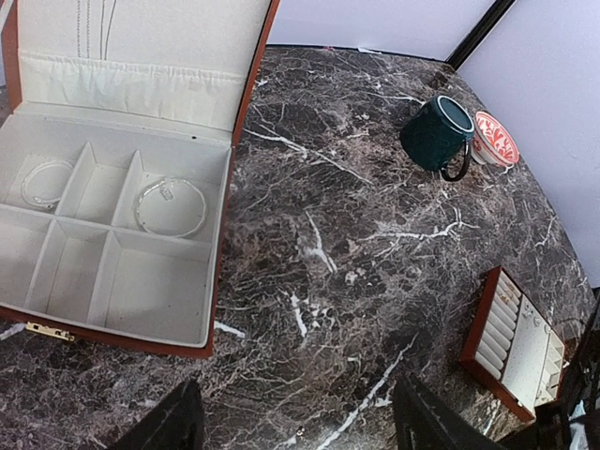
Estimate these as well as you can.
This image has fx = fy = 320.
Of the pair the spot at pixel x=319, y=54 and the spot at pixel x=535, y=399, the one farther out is the spot at pixel x=319, y=54.
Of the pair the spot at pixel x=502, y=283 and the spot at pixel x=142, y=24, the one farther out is the spot at pixel x=502, y=283.
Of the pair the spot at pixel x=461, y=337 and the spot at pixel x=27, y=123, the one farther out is the spot at pixel x=461, y=337.
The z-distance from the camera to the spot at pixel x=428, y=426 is 6.6 centimeters.
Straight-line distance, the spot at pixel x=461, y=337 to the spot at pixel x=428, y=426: 32.6 centimeters.
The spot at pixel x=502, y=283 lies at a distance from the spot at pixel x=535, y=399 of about 17.3 centimeters.
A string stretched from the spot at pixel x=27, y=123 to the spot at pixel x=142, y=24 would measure 14.7 centimeters.
